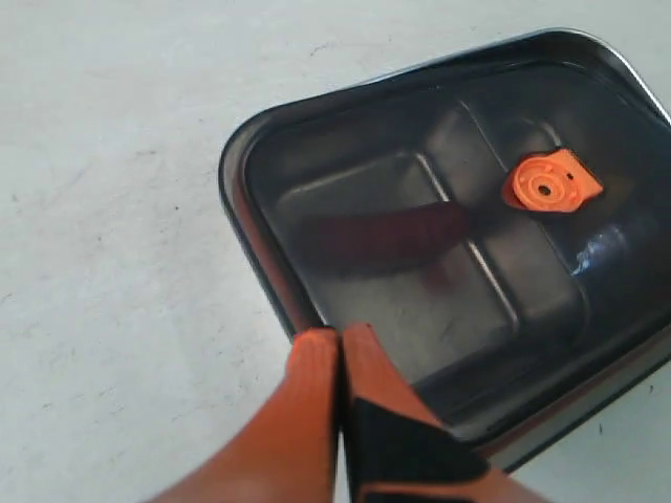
Q1. I want to know how far the sausage at [376, 237] is from the camera. Use millimetres.
A1. About 250 mm.

